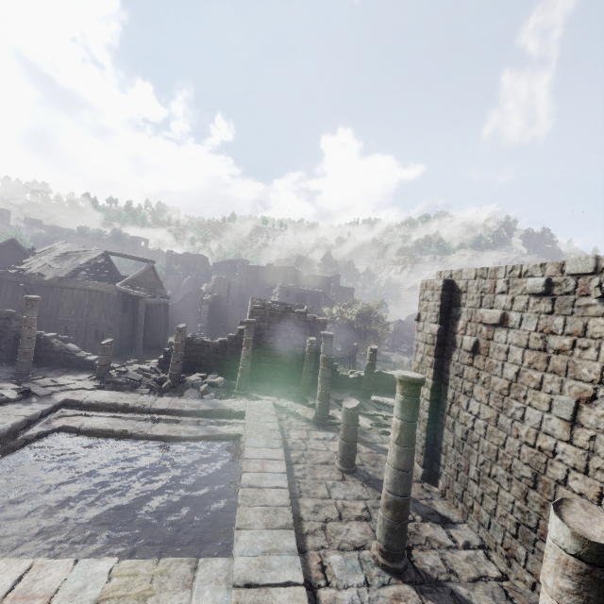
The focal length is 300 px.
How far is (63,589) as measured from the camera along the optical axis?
15.0 feet

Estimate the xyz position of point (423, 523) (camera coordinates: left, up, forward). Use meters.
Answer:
(-3.12, -5.69, 7.77)

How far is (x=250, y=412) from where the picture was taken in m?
12.5

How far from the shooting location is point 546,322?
21.7 ft

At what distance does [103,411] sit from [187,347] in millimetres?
6259

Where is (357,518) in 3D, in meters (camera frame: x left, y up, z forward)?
(-1.38, -5.43, 7.57)

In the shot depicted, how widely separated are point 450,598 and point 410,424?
3194 mm

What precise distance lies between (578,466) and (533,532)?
188 centimetres

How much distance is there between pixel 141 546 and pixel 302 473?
14.7 ft

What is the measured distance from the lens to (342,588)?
5605 millimetres

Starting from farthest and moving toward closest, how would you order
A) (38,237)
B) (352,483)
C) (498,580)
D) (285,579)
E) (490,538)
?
(38,237) → (352,483) → (490,538) → (498,580) → (285,579)

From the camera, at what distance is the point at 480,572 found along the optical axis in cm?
648

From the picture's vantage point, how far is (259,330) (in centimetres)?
1877

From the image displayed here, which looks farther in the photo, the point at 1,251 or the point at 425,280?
the point at 1,251

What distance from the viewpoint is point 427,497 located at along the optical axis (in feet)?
29.1

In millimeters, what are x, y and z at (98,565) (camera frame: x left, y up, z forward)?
(3396, -4405, 5043)

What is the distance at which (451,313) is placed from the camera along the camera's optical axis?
9.60 metres

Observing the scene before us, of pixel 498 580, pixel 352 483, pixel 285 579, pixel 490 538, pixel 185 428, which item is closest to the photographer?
pixel 285 579

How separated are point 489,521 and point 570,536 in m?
5.69

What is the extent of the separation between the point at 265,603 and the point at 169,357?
15.0 metres

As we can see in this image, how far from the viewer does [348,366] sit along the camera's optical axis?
35969 millimetres

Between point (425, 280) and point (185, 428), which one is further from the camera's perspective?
point (185, 428)

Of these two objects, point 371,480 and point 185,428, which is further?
point 185,428
